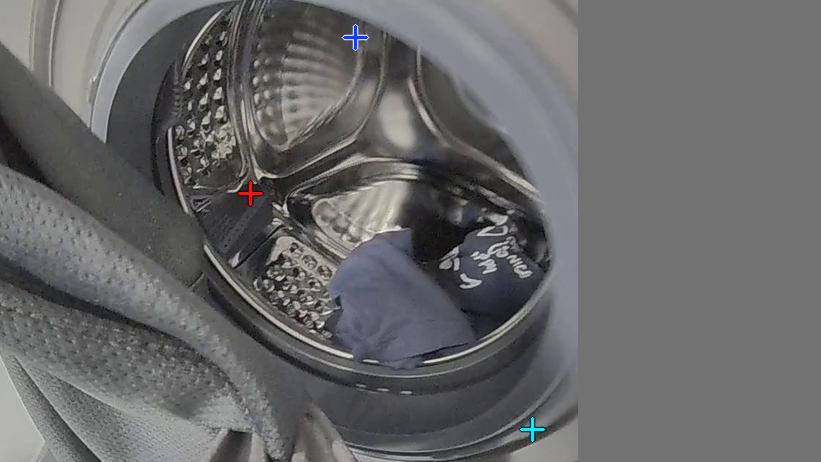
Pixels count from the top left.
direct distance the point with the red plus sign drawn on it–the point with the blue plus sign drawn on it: 0.27 m
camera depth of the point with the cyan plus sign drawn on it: 0.17 m
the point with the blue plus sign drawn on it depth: 0.40 m
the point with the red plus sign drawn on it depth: 0.56 m
